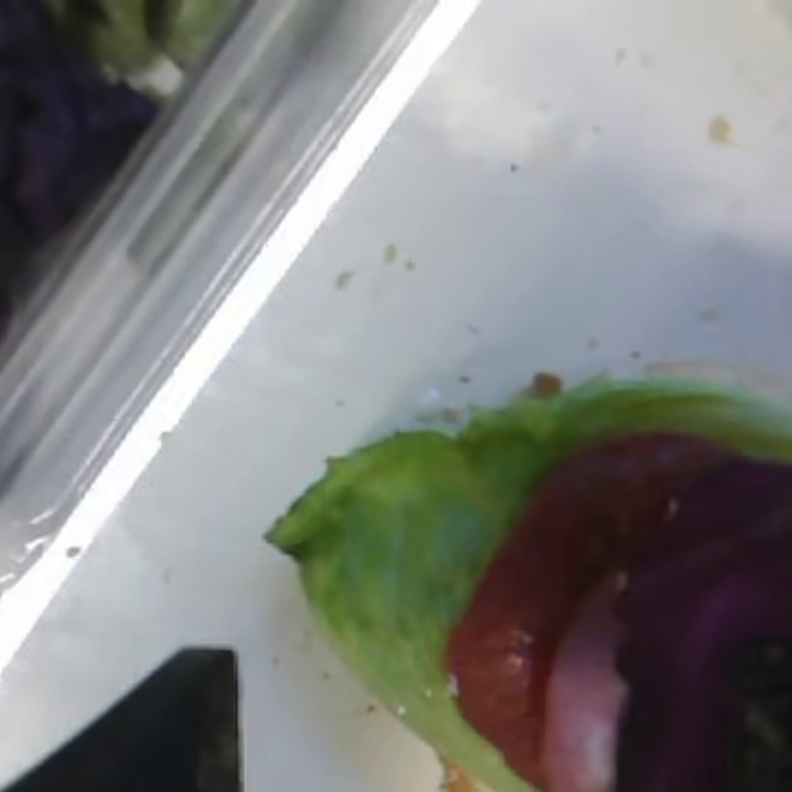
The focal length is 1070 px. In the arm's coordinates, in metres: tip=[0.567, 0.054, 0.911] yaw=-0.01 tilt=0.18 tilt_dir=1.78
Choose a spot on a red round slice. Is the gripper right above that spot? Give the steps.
Red round slice: at (609, 496)
Where the gripper would land: (493, 610)
Gap right in the picture ~ 0.017 m
Gap up in the picture ~ 0.017 m
Picture right, in the arm's axes = (cos(yaw), sin(yaw)) = (cos(-0.01), sin(-0.01)) = (1.000, -0.010)
Picture up, in the arm's axes = (-sin(yaw), cos(yaw)) = (0.010, 1.000)
Move = gap right * picture right + gap up * picture up = 0.017 * (1.000, -0.010) + 0.017 * (0.010, 1.000) = (0.017, 0.017) m
New position = tip + move = (0.567, 0.054) + (0.017, 0.017) = (0.584, 0.071) m
Length of the move = sqrt(0.017**2 + 0.017**2) = 0.024 m
Lined up (within 0.02 m)? 0.024 >= 0.02, so no
